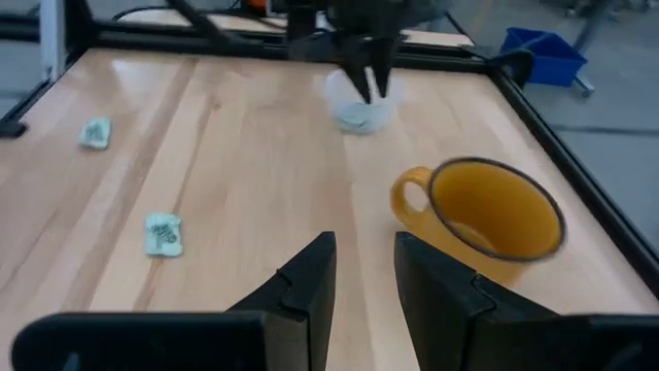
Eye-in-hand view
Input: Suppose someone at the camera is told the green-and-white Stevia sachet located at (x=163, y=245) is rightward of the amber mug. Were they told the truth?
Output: No.
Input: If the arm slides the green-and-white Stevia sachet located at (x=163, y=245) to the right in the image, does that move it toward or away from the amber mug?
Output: Toward.
